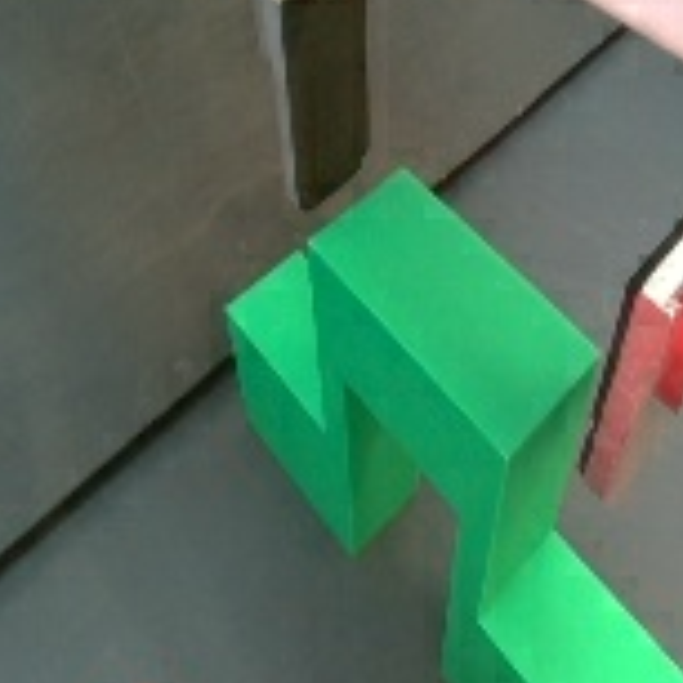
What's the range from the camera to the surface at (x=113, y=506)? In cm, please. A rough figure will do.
The range from the camera to the surface at (x=113, y=506) is 25 cm.
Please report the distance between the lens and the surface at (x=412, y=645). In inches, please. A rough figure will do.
The z-distance from the camera to the surface at (x=412, y=645) is 8 in.
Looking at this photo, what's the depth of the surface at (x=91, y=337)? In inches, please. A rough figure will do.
The depth of the surface at (x=91, y=337) is 10 in.
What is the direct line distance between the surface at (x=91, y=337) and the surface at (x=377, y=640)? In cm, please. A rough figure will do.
As the crow flies, the surface at (x=91, y=337) to the surface at (x=377, y=640) is 12 cm.
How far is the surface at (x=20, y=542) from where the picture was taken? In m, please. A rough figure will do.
The range from the camera to the surface at (x=20, y=542) is 0.24 m.
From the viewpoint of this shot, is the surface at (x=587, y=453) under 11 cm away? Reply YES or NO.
NO
